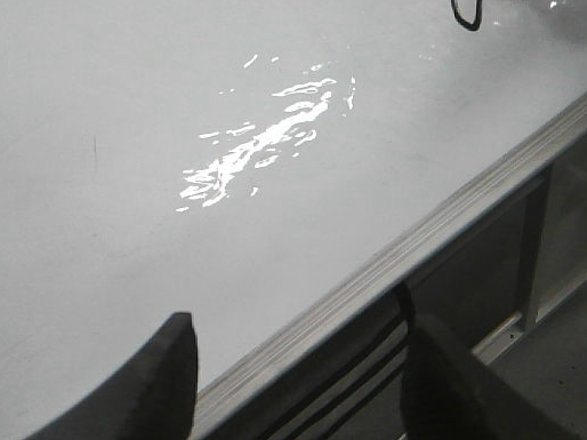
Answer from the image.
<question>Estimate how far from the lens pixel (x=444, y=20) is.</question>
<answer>Depth: 30 centimeters.</answer>
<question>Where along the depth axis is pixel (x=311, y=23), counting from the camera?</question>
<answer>I'd say 28 centimeters.</answer>
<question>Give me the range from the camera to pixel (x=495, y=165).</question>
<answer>Approximately 32 centimeters.</answer>
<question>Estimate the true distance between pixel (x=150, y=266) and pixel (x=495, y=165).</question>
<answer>approx 20 centimeters</answer>
